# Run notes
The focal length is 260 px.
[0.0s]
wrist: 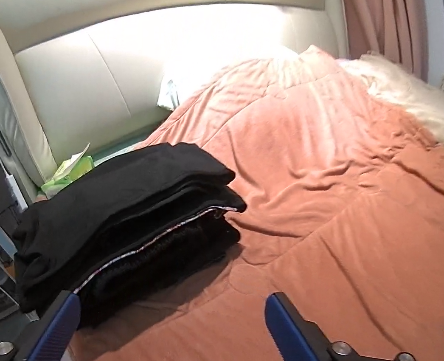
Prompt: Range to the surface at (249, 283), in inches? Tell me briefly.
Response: The surface at (249, 283) sits about 13.1 in away.

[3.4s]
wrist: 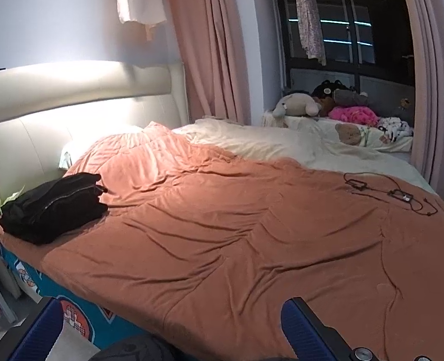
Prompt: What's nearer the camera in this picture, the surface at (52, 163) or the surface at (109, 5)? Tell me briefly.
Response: The surface at (52, 163), it seems.

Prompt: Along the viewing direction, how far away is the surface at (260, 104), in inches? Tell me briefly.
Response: I'd estimate 76.7 in.

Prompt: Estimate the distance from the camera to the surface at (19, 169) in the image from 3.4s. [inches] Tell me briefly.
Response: I'd say 37.7 in.

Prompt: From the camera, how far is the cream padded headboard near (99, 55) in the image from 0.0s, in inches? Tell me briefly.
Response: I'd estimate 27.4 in.

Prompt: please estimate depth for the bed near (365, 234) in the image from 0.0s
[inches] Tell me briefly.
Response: About 15.8 in from the camera.

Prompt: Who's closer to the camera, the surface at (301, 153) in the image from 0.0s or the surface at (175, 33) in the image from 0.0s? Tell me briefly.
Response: The surface at (301, 153) in the image from 0.0s, I think.

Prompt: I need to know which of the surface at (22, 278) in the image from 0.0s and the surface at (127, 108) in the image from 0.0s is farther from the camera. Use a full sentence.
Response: The surface at (127, 108) in the image from 0.0s is the farther one.

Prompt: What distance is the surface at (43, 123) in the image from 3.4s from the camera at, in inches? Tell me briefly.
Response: Maybe 42.8 in.

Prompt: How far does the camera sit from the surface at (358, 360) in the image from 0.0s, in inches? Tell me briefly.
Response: About 2.5 in.

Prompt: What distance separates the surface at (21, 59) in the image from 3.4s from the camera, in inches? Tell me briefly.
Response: Approximately 41.2 in.

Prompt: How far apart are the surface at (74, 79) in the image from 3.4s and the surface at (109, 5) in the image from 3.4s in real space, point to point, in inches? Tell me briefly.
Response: Looks like 29.6 in.

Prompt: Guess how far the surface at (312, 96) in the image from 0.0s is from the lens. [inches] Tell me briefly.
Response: Close to 30.0 in.

